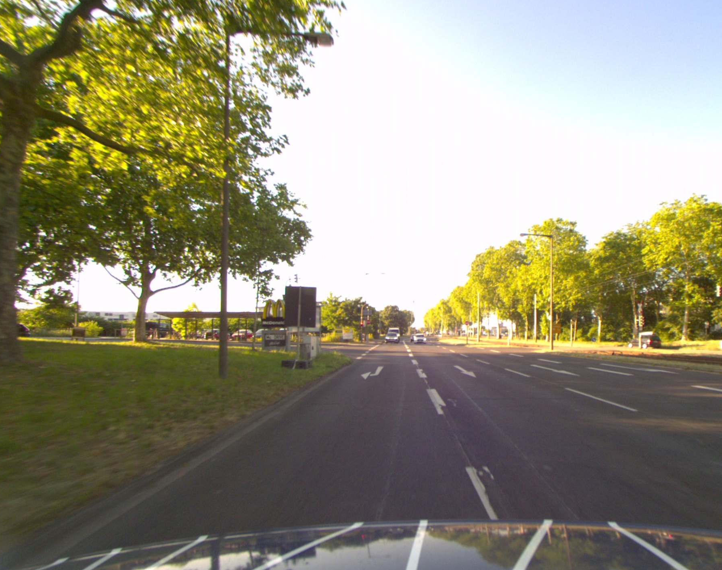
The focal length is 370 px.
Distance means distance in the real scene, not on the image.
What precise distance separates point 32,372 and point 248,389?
4097mm

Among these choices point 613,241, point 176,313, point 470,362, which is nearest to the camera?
point 470,362

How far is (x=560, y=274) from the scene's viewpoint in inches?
1952

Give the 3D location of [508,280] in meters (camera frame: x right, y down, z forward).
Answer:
(27.88, -0.89, 66.00)

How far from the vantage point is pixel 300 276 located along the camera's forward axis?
33032mm

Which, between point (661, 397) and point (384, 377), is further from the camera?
point (384, 377)

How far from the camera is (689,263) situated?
43.5m

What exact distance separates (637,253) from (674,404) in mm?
52416

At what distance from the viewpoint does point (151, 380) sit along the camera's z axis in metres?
9.76

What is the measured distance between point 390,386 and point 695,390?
30.3ft

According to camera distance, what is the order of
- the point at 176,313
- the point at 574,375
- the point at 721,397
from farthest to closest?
the point at 176,313 → the point at 574,375 → the point at 721,397

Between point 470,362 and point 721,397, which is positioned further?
point 470,362

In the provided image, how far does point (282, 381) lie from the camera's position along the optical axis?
471 inches

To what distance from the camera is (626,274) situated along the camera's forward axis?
4985cm

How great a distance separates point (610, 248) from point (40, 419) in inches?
2506

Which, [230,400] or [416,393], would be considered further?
[416,393]

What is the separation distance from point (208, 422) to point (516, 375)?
1143 centimetres

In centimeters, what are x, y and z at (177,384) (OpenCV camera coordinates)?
(-432, 246, 952)

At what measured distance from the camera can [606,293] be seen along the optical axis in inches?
2486

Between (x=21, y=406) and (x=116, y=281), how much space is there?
25.3 metres

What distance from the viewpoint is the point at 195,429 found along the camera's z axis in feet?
20.5

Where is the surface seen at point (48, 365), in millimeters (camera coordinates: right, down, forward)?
(-7236, 2009, 9962)

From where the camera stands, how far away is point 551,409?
7.38m
